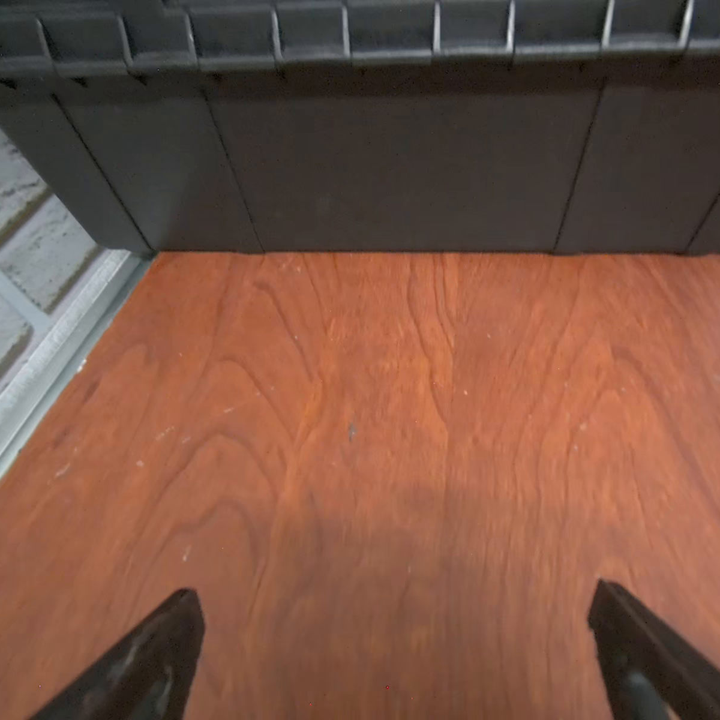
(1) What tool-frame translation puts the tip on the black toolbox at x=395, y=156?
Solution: 3 mm to the left, 86 mm up, 158 mm forward
